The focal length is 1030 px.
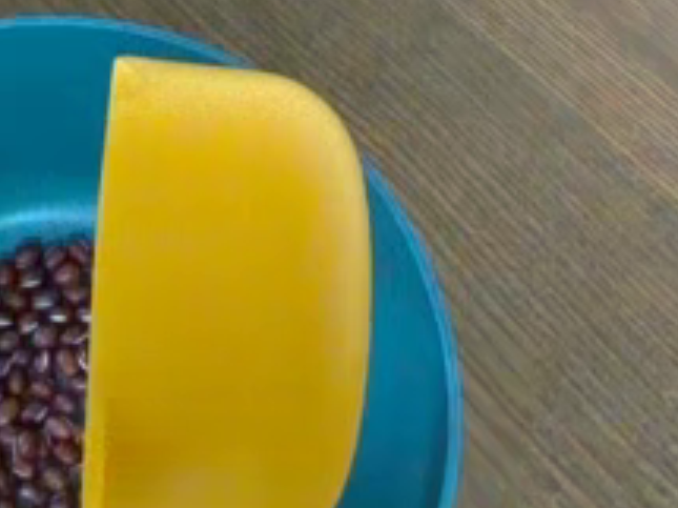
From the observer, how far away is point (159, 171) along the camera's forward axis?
0.347ft

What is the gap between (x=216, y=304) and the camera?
0.342 feet

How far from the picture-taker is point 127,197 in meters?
0.104

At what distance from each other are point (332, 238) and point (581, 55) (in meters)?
0.275

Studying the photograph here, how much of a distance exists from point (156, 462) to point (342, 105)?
25.4 centimetres

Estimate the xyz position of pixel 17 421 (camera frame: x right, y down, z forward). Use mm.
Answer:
(-81, 42, 249)

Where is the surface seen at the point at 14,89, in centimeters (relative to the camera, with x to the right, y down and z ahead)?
(-7.7, -3.9, 23.5)

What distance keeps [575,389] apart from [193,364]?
0.783 ft

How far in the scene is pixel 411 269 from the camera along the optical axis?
0.710 ft

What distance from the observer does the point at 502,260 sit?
33.5 centimetres

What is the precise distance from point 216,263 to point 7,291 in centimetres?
17.3

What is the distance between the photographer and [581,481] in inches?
12.42

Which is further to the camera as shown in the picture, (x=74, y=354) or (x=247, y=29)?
(x=247, y=29)

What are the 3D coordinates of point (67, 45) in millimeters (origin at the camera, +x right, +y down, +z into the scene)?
(-62, -48, 228)

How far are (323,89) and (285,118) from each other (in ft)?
0.771

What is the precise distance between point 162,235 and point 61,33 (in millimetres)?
138

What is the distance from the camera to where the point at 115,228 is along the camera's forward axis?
102 mm

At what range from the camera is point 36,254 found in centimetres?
26.6

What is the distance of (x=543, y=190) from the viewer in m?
0.346
